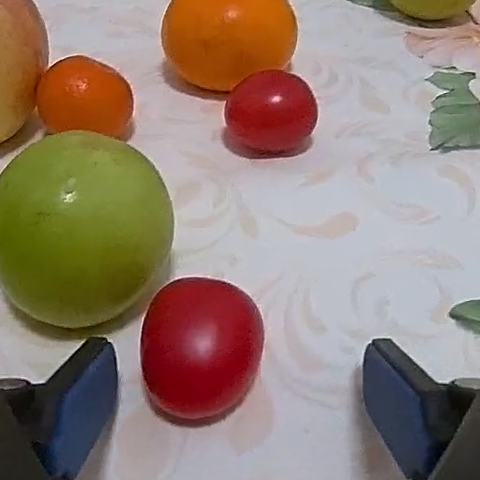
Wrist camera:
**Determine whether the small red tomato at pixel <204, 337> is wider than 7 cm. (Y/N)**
N

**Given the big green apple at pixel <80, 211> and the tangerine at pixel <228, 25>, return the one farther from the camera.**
I'd go with the tangerine.

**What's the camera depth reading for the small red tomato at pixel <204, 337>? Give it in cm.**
About 14.9 cm from the camera.

